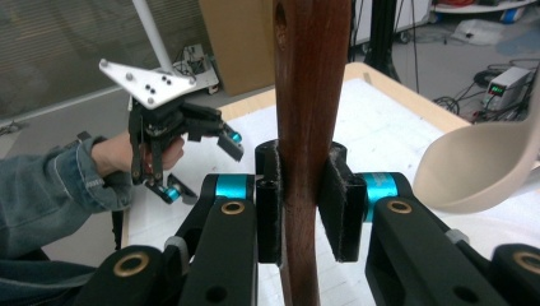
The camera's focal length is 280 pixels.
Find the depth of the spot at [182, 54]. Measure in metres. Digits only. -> 2.33
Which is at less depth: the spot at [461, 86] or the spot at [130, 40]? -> spot at [461, 86]
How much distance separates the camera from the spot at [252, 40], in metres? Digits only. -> 1.81
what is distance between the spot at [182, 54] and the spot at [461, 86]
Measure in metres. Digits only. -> 2.05
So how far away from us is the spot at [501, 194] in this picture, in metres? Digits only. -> 0.17
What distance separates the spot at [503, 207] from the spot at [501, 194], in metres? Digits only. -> 0.21
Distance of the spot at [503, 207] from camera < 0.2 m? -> no
